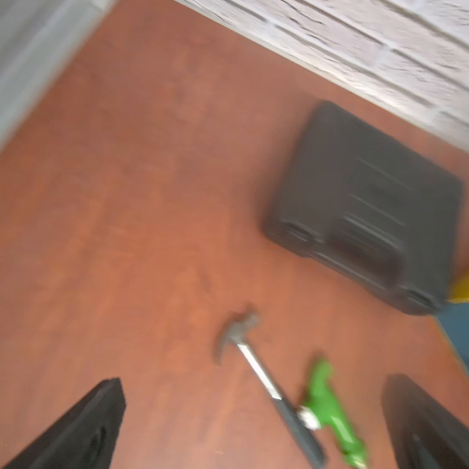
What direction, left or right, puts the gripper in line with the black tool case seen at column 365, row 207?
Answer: Right
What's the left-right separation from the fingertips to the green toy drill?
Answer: Right 0.072 m
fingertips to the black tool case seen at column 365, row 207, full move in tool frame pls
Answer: Right 0.133 m, then down 0.045 m, then forward 0.250 m
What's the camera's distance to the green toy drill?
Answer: 0.310 m
